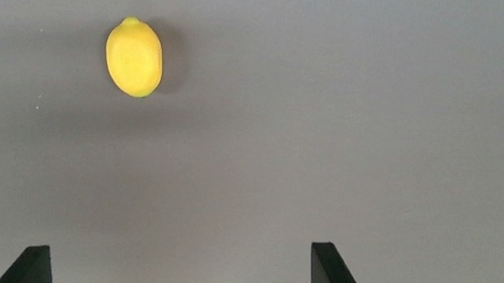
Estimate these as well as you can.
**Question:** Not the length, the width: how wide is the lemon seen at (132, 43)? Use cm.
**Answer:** Approximately 6.0 cm.

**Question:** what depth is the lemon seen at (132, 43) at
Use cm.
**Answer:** The lemon seen at (132, 43) sits about 48.1 cm away.

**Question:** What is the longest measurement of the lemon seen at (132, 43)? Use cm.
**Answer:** Roughly 8.8 cm.

